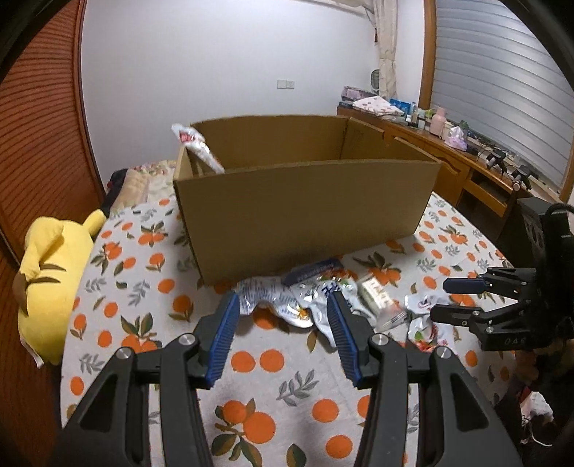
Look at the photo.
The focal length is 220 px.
Depth check: is the spot at x=315, y=104 in front of the open cardboard box at x=304, y=212 from the camera's point of view? Return a boolean.
Answer: false
Find the distance between the spot at x=315, y=104 and the white snack packet at x=198, y=146. Reply in plain English.
Answer: Just about 213.7 cm.
distance from camera to the wooden desk at x=464, y=161? Reply in plain English.
Answer: The wooden desk at x=464, y=161 sits about 97.1 cm away.
Is the spot at x=210, y=140 in front of the spot at x=370, y=327, as seen from the camera? Return a boolean.
Answer: false
farther from camera: the white snack packet at x=198, y=146 than the spot at x=335, y=174? Return a boolean.
Answer: true
Has the spot at x=252, y=129 got more than 20 cm of space between it and the camera? Return a boolean.
Answer: true
